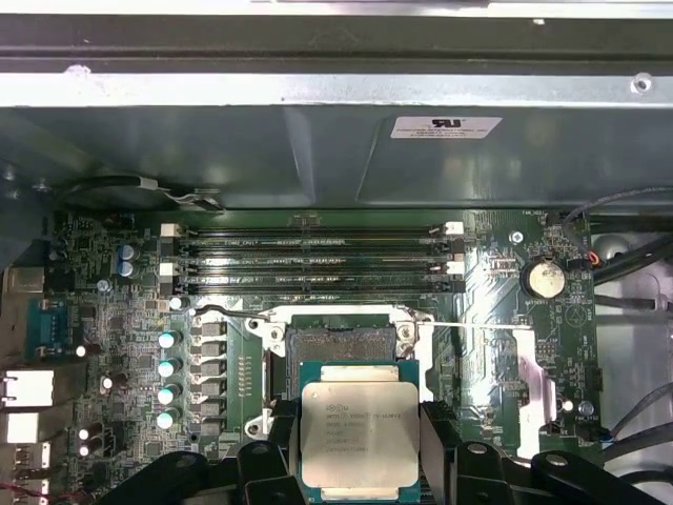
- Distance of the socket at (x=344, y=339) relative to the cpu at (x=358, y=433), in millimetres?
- About 83 mm.
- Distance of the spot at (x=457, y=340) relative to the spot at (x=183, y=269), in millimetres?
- About 153 mm.
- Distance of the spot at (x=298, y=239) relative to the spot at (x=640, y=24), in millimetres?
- About 173 mm.
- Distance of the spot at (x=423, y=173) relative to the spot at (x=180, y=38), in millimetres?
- About 114 mm.
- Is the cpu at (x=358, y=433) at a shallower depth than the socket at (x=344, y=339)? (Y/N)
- Y.
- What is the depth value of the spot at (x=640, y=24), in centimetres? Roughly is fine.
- The depth is 9 cm.
